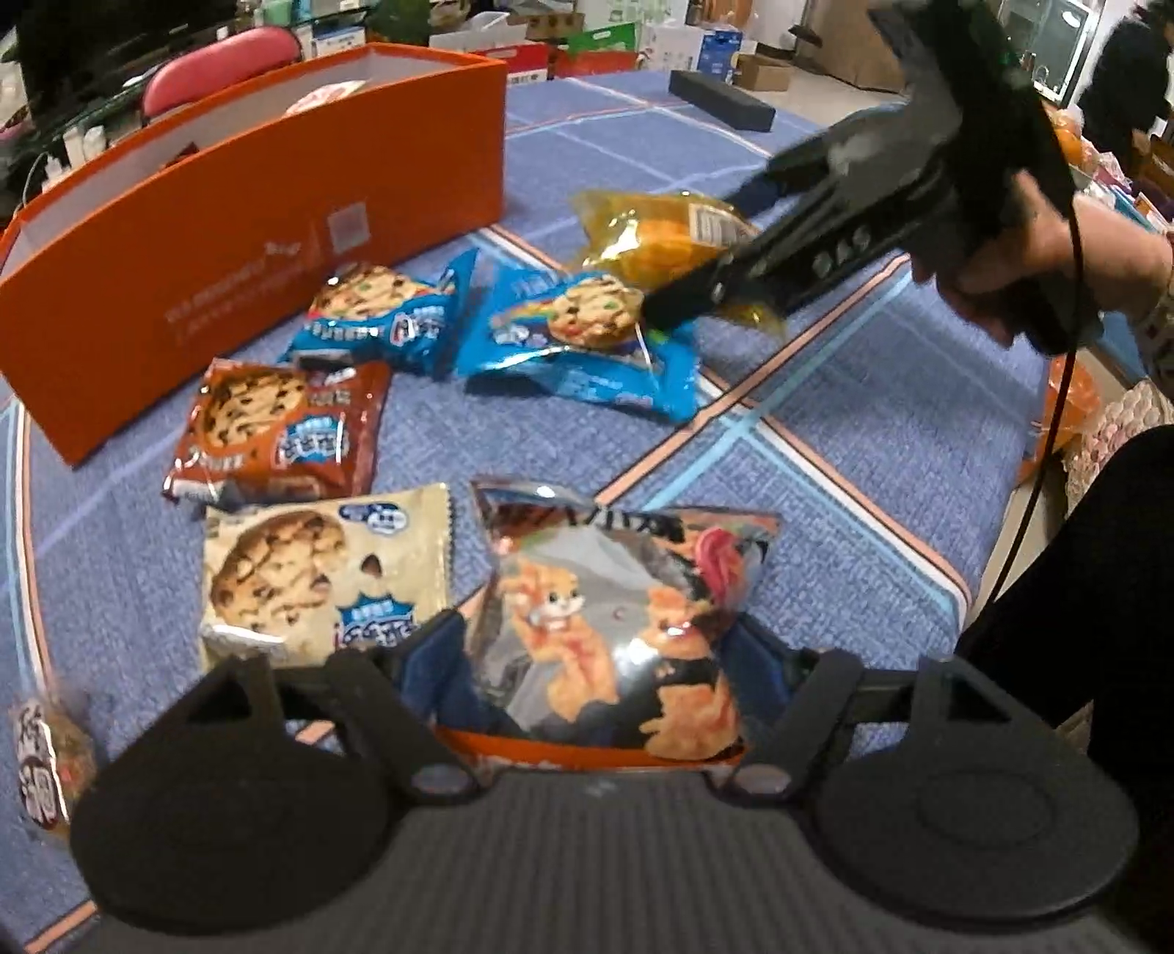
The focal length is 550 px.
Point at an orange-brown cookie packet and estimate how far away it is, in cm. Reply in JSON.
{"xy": [266, 435], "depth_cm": 16.9}
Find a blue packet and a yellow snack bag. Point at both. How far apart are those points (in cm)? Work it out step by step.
Blue packet: at (572, 336), depth: about 20.7 cm
Yellow snack bag: at (646, 240), depth: about 22.6 cm
Difference in the image plane: about 6.0 cm
Depth difference = 22.6 - 20.7 = 1.9 cm
Distance = sqrt(difference in the image plane^2 + depth difference^2) = sqrt(6.0^2 + 1.9^2) = 6.3 cm
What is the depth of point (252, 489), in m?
0.169
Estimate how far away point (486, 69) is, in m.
0.211
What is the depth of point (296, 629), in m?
0.135
